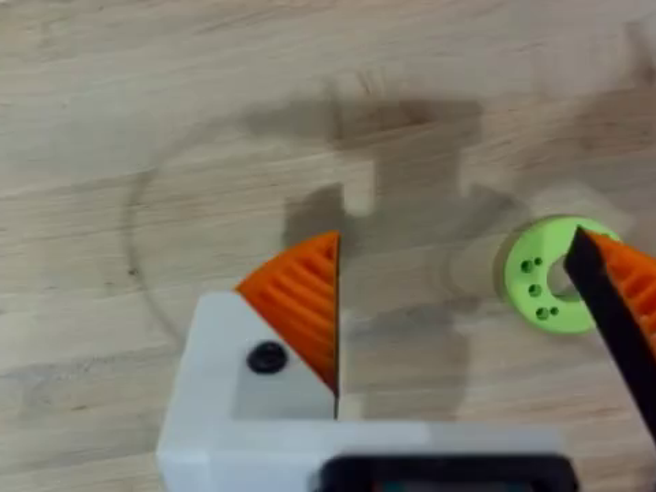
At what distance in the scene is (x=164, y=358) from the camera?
0.410 meters

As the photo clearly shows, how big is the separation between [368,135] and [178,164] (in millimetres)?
152

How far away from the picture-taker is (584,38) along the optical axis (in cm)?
38.0

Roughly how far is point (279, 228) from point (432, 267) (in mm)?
126

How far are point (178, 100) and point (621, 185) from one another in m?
0.353

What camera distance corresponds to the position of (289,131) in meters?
0.392

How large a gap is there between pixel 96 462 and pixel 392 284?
0.958 ft

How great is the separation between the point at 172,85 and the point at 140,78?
26mm

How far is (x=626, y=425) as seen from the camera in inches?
15.98

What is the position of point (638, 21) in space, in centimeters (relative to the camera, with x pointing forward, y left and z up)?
(37.7, -23.5, 17.0)

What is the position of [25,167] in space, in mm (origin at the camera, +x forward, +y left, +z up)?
(399, 242, 63)

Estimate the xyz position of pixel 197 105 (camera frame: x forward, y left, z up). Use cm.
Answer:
(39.3, 10.3, 11.0)

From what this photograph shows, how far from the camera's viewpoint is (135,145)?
0.396 m

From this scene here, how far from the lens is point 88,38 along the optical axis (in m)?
0.390

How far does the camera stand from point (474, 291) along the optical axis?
0.399m

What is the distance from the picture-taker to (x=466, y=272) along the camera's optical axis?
15.66 inches

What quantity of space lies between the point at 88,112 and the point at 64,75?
0.109 feet

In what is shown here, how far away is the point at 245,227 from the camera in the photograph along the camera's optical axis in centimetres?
40.0
